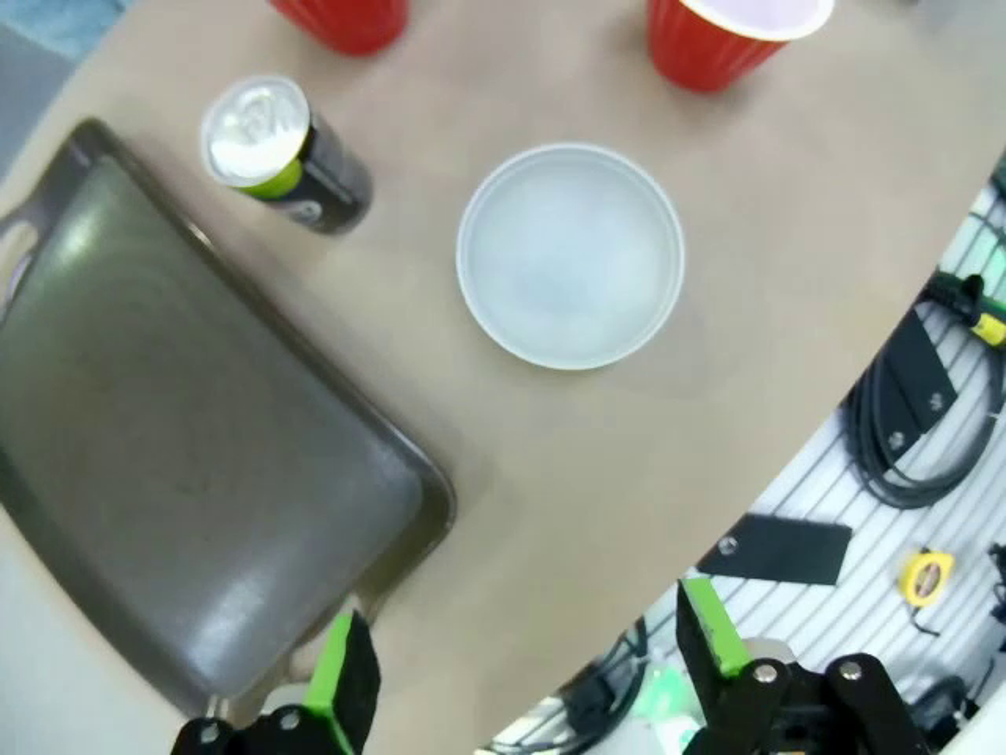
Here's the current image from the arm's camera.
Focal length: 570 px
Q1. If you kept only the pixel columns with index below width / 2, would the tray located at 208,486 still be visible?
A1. yes

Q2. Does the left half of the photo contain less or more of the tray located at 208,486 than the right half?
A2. more

